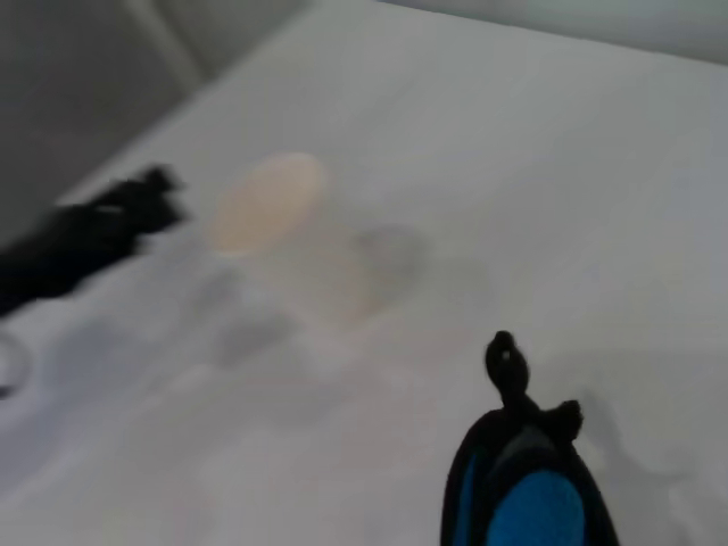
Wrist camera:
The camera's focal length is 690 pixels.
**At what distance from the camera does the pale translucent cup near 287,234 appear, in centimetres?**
Estimated at 32.9 centimetres.

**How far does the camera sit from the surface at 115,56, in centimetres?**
It's about 79.1 centimetres away.

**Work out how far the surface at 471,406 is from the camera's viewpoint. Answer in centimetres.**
Maybe 33.2 centimetres.

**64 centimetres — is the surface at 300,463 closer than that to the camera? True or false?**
True.

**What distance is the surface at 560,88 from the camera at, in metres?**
0.463 metres or so.

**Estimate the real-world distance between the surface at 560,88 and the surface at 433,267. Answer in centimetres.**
Roughly 16.2 centimetres.

